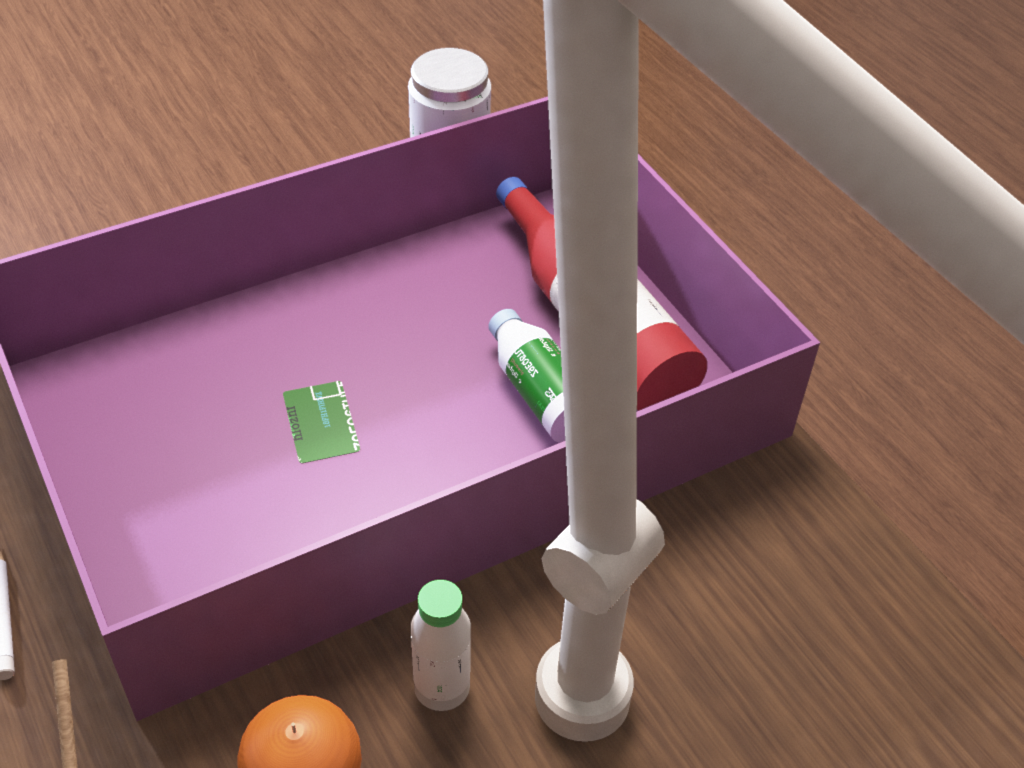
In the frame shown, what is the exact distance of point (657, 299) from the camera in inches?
49.00

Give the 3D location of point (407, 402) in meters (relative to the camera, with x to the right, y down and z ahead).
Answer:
(-0.094, 0.017, 1.144)

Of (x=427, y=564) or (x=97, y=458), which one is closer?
(x=427, y=564)

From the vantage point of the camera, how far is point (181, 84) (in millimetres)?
2770

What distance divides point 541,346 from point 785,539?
0.268 metres

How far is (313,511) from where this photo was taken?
106.0 centimetres

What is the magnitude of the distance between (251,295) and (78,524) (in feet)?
0.966

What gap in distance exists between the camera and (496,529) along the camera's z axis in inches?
39.21

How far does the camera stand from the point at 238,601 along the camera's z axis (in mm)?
891

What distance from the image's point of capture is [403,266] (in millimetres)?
1266

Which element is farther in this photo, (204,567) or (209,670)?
(204,567)

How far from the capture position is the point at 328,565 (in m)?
0.916

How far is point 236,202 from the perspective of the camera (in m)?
1.160

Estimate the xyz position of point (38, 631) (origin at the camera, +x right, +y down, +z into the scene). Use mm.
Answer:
(-366, 191, 979)

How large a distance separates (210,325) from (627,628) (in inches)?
19.52

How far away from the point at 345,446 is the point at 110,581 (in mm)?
225

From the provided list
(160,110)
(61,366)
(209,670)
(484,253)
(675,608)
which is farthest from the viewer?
(160,110)
